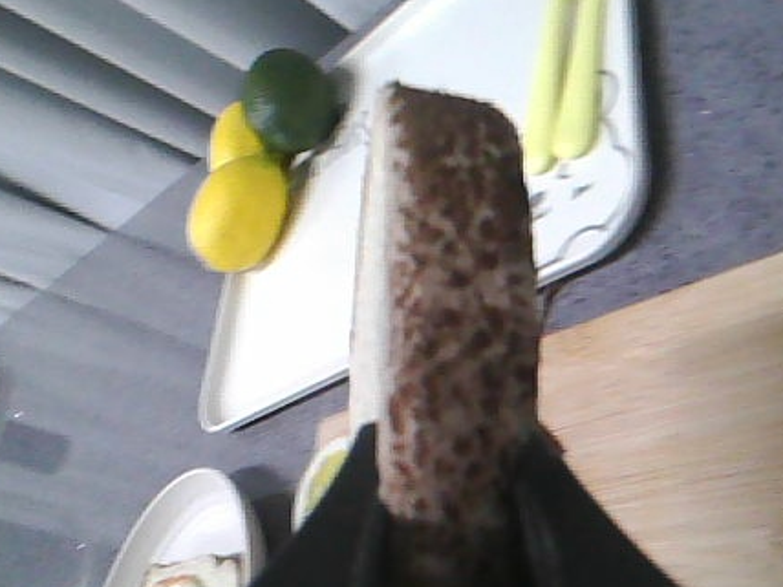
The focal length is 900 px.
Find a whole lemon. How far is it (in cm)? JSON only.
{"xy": [238, 203], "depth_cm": 60.5}
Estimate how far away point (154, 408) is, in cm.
66.5
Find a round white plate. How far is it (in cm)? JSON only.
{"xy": [198, 516], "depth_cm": 53.5}
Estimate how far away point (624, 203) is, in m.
0.361
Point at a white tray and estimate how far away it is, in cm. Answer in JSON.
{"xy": [463, 35], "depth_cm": 54.3}
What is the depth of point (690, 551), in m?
0.268
